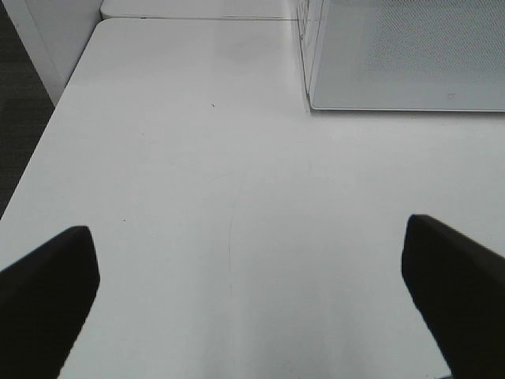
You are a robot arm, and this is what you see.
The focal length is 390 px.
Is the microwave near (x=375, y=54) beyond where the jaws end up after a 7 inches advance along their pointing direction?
yes
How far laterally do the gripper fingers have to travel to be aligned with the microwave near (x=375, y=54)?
right: 14.8 centimeters
